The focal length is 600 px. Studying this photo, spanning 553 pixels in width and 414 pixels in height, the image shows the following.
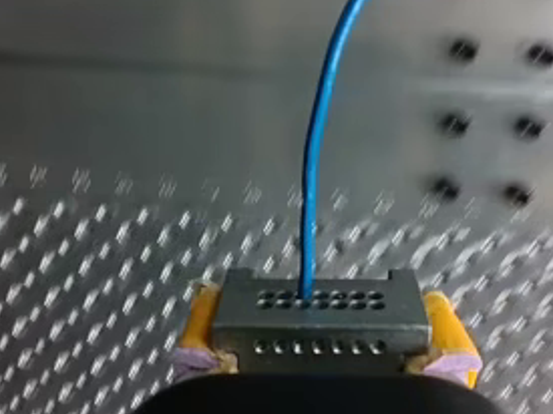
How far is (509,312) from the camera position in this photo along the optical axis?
0.912 feet

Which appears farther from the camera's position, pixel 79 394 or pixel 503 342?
pixel 79 394

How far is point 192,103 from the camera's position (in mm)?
265

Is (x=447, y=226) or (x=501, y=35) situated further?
(x=447, y=226)

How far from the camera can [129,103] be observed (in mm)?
269

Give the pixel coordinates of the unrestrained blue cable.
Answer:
[318,143]

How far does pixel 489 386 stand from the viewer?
0.29 meters

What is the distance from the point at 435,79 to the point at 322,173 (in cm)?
6.2

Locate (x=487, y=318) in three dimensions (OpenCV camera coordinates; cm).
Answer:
(10.0, 5.3, 28.1)

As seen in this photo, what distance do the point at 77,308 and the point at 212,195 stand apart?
0.10m

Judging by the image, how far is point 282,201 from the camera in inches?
10.84

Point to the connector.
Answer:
[318, 322]

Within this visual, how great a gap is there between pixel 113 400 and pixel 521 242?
0.23 metres

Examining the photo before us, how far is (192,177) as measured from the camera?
278mm

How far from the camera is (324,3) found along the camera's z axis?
0.24m

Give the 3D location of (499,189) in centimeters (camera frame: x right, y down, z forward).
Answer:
(9.7, -0.7, 25.8)

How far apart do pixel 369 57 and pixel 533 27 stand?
0.07 metres

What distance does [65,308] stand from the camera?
1.029 ft

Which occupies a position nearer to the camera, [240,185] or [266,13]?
[266,13]
